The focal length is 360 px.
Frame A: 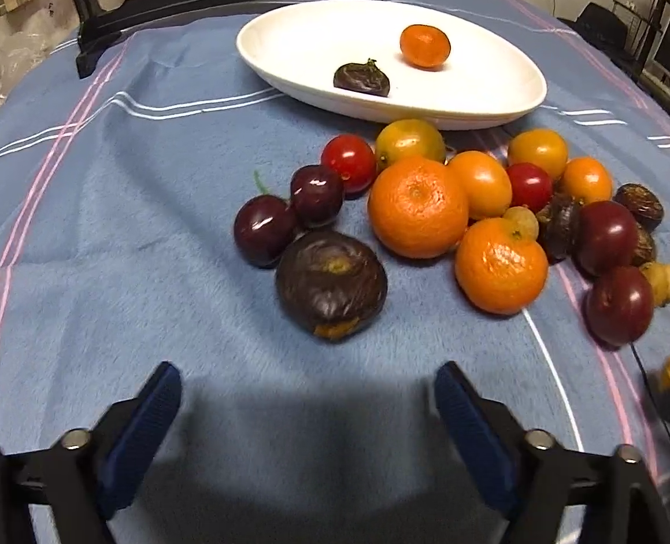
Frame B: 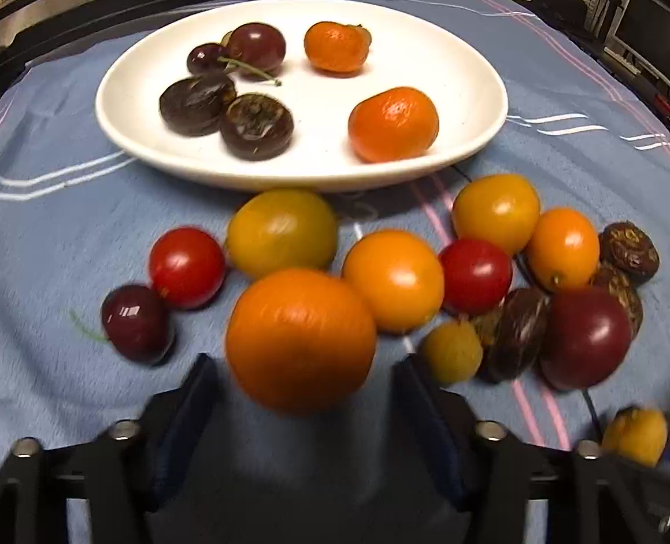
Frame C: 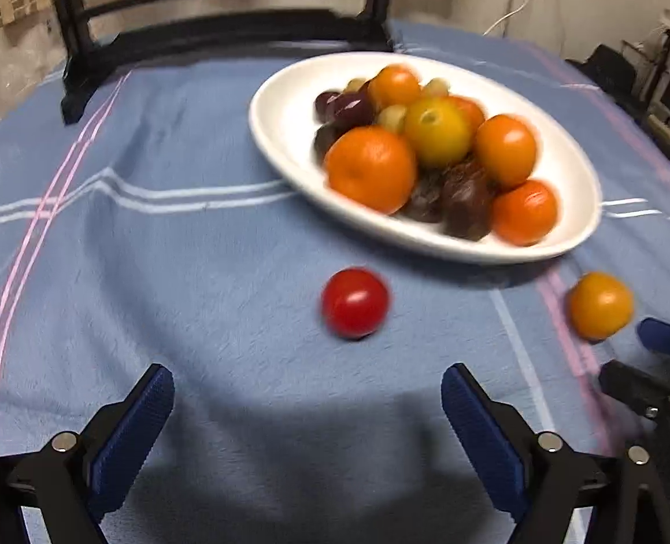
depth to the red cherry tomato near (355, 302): 142 mm
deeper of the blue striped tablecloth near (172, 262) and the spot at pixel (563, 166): The spot at pixel (563, 166)
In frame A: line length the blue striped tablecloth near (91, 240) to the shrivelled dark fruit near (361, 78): 188 mm
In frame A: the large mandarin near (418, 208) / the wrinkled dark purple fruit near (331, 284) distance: 48 mm
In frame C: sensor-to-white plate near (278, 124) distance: 226 mm
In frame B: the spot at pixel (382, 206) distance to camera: 162 mm
